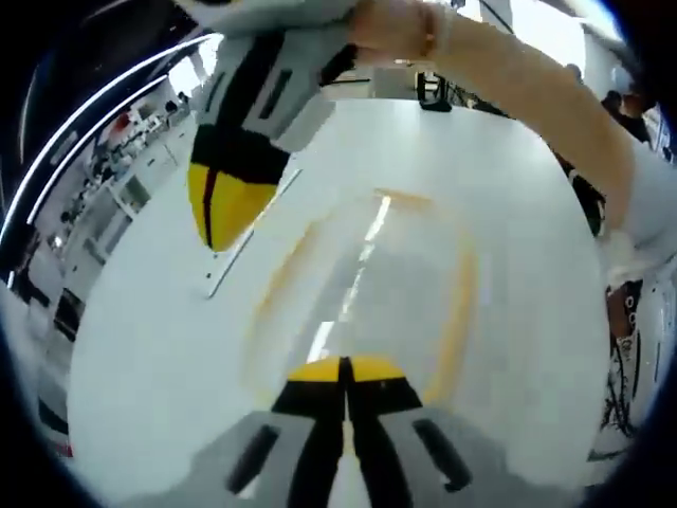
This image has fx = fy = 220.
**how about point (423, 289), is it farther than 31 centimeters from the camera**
no

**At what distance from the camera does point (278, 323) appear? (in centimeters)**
23.0

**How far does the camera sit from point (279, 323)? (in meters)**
0.229

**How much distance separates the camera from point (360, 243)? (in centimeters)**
27.1

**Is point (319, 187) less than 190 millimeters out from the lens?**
no

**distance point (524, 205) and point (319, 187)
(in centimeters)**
33.5

